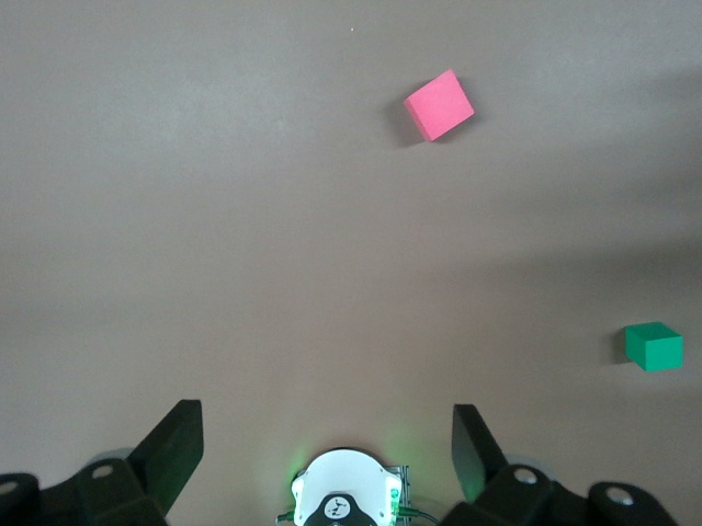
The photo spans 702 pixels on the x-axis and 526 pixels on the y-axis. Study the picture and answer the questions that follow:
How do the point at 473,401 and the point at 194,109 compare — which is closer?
the point at 194,109

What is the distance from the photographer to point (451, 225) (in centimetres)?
60.3

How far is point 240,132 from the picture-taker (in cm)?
57.9

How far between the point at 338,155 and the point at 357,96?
0.259 ft

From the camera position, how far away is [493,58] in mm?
540

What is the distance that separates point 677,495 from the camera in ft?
2.346

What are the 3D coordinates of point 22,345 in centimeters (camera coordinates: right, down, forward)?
(-54.1, 12.7, 68.7)

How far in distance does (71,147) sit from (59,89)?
76mm

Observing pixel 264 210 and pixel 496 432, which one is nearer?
pixel 264 210

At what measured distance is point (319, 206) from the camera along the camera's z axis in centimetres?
60.3

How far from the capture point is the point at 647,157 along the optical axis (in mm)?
565

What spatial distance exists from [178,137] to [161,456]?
1.817ft

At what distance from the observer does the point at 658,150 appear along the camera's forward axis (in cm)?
56.3

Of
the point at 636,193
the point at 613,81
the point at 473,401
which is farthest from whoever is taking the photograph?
the point at 473,401

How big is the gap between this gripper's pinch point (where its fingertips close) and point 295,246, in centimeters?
47.3

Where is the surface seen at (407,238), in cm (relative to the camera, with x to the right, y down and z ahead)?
(7.6, -4.2, 61.0)

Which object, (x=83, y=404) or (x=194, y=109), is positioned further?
(x=83, y=404)

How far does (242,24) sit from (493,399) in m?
0.653

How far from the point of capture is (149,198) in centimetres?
61.0

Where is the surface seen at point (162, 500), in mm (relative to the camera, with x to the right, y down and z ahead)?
(-58, 70, 126)

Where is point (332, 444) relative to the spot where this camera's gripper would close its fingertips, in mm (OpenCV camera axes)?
(-26, 236, 551)

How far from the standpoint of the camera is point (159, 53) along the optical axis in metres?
0.555

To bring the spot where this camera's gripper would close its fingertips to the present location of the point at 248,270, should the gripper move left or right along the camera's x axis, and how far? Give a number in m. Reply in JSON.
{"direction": "left", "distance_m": 0.148}

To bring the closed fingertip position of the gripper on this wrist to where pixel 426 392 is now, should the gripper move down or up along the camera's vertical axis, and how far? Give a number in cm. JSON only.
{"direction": "down", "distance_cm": 13.8}

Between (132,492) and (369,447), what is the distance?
0.674 metres

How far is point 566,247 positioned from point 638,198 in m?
0.113

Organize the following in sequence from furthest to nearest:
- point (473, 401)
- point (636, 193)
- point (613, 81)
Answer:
point (473, 401)
point (636, 193)
point (613, 81)
